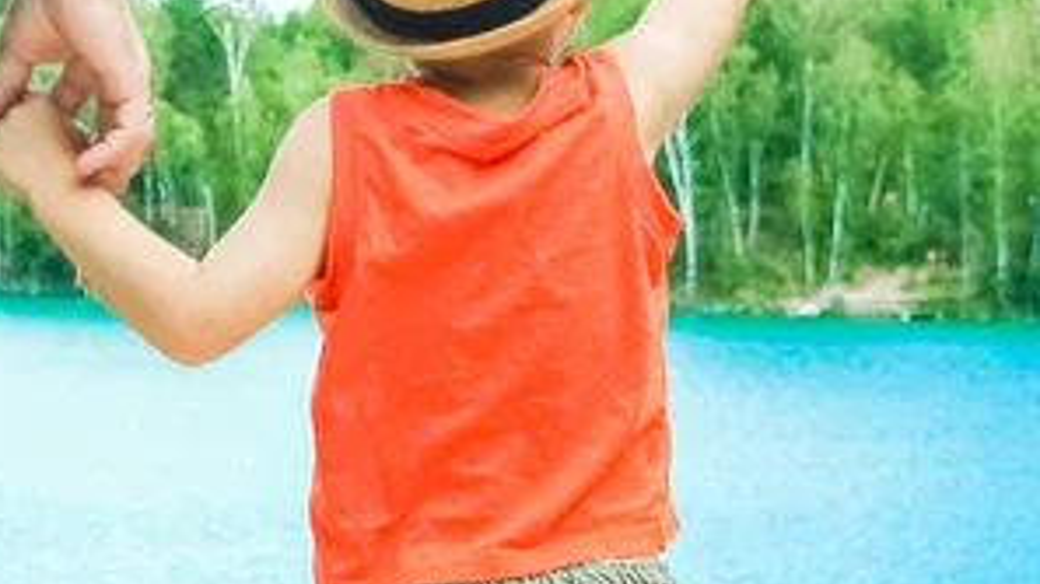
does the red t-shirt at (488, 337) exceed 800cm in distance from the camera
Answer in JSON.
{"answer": false}
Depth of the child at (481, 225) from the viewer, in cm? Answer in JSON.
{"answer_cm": 318.2}
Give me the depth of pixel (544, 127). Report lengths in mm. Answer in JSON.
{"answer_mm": 3215}
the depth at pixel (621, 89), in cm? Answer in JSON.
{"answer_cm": 326.7}
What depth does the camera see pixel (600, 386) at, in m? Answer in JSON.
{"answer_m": 3.173}
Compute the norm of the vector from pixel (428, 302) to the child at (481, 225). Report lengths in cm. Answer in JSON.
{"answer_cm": 6.4}
